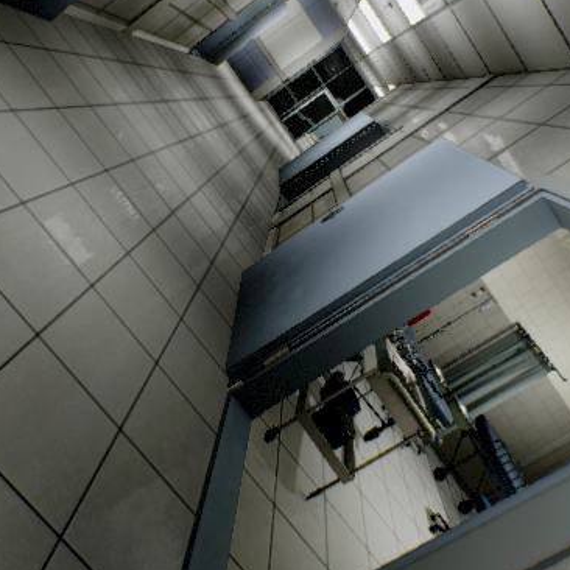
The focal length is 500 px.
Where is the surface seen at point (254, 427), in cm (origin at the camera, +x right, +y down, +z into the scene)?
(-18, 81, 315)

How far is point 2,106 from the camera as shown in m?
2.56

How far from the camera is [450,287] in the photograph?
9.02 ft

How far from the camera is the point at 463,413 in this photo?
569 centimetres

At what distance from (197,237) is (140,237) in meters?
0.87

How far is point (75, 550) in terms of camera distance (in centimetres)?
170

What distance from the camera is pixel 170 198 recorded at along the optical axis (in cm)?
396

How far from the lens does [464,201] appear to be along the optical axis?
9.26 feet

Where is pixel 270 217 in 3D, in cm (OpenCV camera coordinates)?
(-20, -98, 678)

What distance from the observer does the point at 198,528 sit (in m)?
2.21

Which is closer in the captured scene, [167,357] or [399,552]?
[167,357]

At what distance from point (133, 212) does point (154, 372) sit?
1198 mm

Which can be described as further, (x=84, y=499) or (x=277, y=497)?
(x=277, y=497)

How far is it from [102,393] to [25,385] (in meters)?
0.36

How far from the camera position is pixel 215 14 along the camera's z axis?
24.4ft

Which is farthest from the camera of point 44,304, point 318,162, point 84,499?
point 318,162

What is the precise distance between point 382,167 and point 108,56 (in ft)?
9.99

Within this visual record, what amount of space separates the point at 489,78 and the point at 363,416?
4.04 metres

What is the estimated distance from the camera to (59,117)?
120 inches

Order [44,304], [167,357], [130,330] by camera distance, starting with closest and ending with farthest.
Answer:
[44,304]
[130,330]
[167,357]

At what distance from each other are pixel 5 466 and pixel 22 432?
128 mm

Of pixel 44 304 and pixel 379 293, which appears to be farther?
pixel 379 293

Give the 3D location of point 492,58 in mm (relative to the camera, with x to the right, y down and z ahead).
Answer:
(2343, -2559, 5216)
